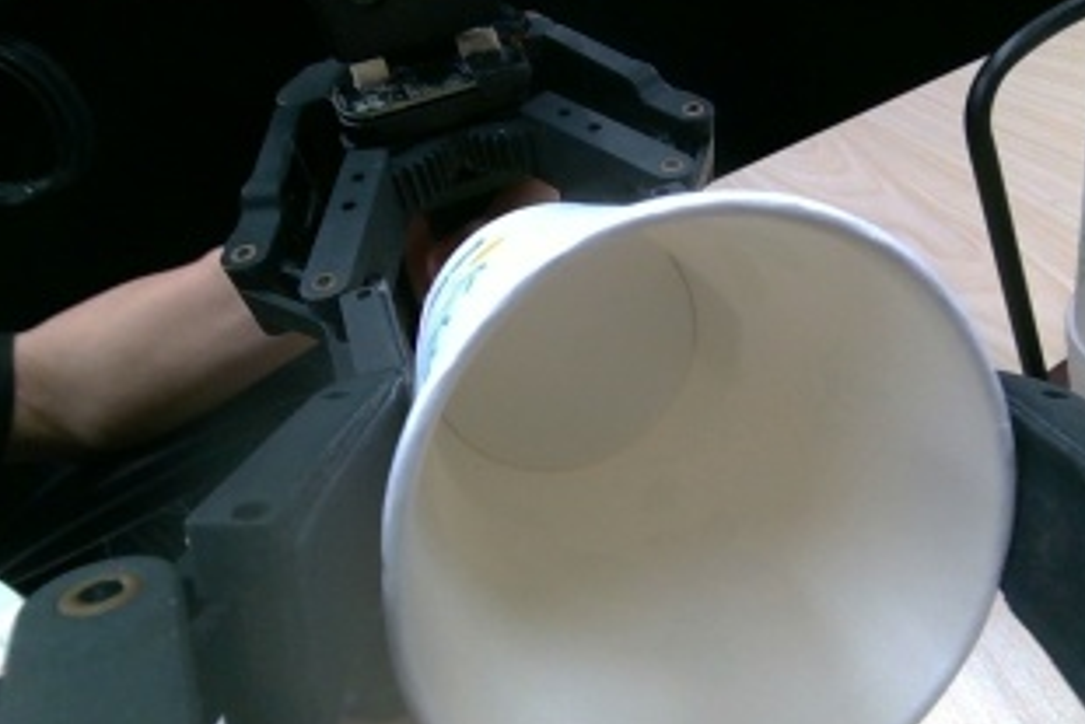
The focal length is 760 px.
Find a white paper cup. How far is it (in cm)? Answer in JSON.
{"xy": [701, 505], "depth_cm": 12.7}
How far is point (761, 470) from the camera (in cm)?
12.0
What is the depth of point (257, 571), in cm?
6.3
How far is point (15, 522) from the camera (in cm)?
40.7
